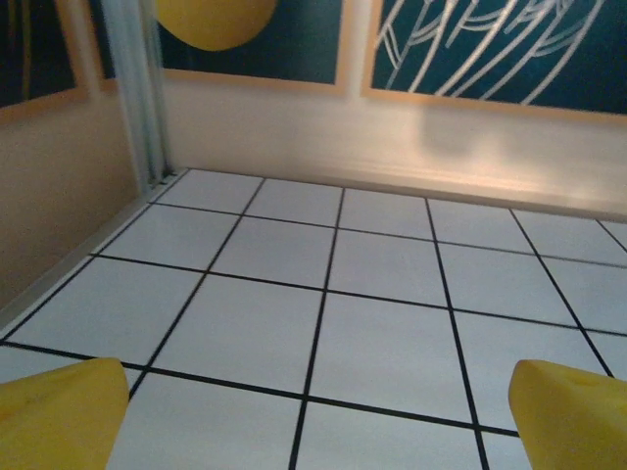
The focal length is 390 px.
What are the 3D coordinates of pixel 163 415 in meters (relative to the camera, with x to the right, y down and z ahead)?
(-0.082, 0.099, 0.213)

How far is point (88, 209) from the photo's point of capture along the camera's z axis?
40.1 cm

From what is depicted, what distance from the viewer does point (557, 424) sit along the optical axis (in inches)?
3.06

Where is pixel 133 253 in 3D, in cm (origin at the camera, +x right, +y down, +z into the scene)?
(-15.7, 1.4, 34.0)

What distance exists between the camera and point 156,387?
8.99 inches

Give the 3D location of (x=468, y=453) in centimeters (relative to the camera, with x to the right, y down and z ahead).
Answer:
(8.4, 11.6, 20.6)

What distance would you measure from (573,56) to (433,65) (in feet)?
0.470

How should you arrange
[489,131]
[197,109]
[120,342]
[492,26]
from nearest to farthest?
[120,342]
[492,26]
[489,131]
[197,109]

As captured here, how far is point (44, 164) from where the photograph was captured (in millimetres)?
348

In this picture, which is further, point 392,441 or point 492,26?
point 492,26

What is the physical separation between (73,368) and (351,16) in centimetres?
43.7

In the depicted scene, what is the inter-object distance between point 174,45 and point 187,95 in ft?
0.187

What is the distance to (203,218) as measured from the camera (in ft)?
1.306

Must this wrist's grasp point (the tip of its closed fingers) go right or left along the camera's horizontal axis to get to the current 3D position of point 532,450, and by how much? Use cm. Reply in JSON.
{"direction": "right", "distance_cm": 4.8}

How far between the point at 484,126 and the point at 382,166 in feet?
0.415

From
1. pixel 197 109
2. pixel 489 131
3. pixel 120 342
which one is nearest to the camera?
pixel 120 342

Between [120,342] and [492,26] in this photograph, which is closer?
[120,342]

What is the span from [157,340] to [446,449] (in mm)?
189

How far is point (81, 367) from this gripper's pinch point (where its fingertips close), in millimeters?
53

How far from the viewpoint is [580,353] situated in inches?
10.74

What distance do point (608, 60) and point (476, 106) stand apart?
0.438 ft

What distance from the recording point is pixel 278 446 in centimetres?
20.3

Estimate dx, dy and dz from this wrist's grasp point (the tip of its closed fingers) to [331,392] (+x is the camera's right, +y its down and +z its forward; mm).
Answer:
(11, 59, 140)

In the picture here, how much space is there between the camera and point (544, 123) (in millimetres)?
441

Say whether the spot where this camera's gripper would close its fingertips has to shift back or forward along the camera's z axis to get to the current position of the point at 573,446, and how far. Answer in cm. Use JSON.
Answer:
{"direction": "back", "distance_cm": 2.1}

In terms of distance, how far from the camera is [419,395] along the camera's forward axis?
236mm
